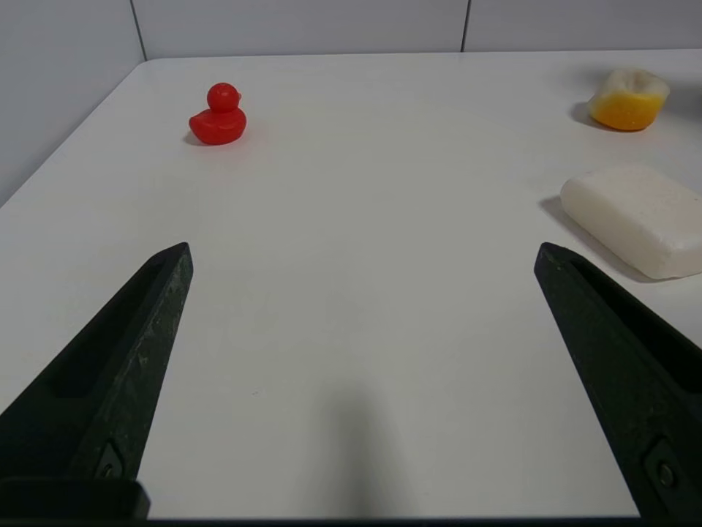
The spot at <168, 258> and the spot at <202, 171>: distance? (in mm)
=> About 295 millimeters.
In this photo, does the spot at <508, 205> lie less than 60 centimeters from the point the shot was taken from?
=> Yep.
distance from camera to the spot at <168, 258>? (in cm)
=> About 11.8 centimeters.
